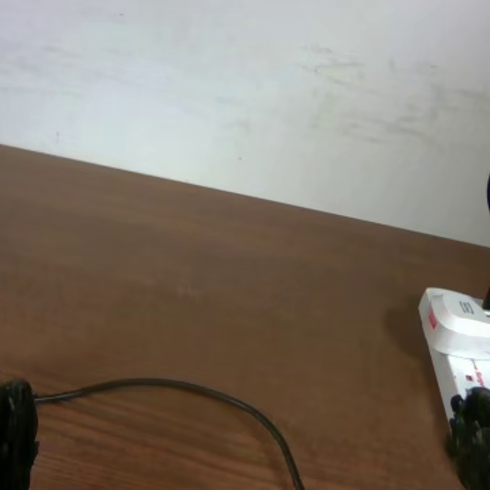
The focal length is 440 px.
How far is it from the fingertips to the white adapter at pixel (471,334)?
301 mm
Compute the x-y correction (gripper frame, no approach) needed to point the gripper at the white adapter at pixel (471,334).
right: 169 mm, then down: 134 mm
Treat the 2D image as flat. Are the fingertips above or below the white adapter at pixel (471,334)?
below
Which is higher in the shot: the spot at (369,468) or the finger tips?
the finger tips
